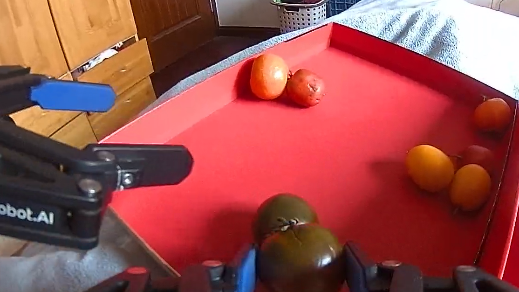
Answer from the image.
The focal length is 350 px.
**Question:** left or right: which way does the red tray at (209, 151) go to reach the red fruit at (306, 87)?
**Answer:** Right.

**Question:** Robot gripper fingers open to 0.02 meters: is the red fruit at (306, 87) too wide to fit between them? Write 1 for yes and 0 for no.
**Answer:** 1

**Question:** To place the red tray at (209, 151) at the dark green-brown tomato at (301, 267), which direction across the image would it travel, left or right?
**Answer:** Right.

**Question:** Tell me whether the red tray at (209, 151) has to head closer to the camera or farther from the camera to reach the dark green-brown tomato at (301, 267).
**Answer:** Closer.

**Question:** The red fruit at (306, 87) is fixed. To meet it, should the dark green-brown tomato at (301, 267) go farther from the camera or closer to the camera? Reply with one of those two words.
**Answer:** Farther.

